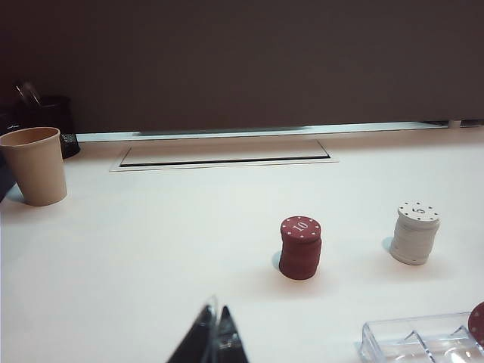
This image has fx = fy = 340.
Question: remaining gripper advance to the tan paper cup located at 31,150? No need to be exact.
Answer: 34 cm

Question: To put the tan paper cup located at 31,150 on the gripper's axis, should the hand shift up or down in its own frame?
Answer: down

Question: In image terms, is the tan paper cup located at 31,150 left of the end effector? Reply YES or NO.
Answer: YES

